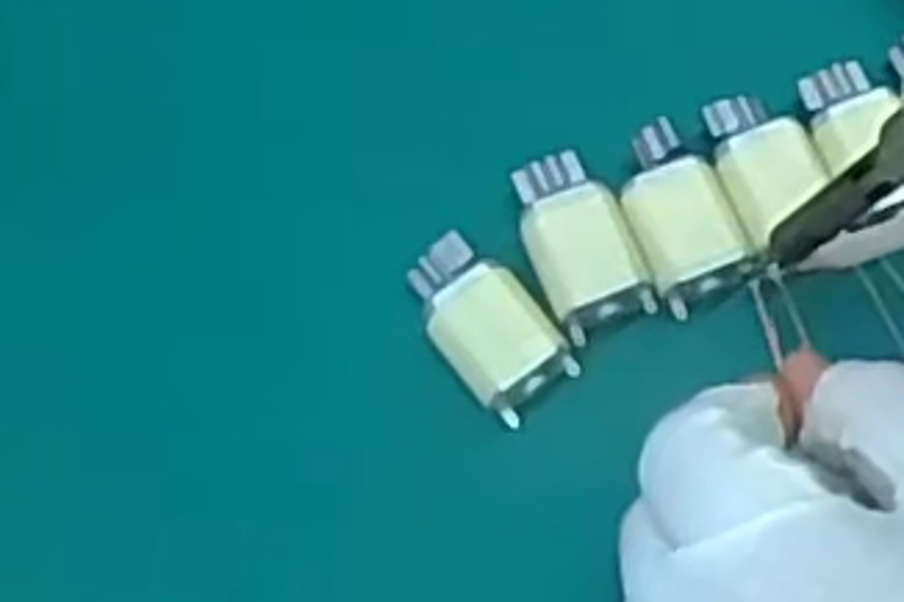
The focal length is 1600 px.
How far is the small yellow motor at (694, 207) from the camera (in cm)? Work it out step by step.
Endpoints: (641, 129), (721, 294)
Actual size ≈ 3.7 cm
Size in pixels = √((721 - 641)² + (294 - 129)²) = 183 px
Distance = focal length · actual size / size in pixels = 1600 · 3.7 / 183 = 32.3 cm
